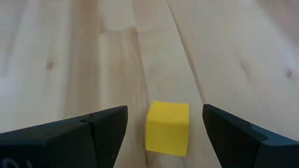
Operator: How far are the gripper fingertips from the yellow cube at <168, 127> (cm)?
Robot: Approx. 1.1 cm.
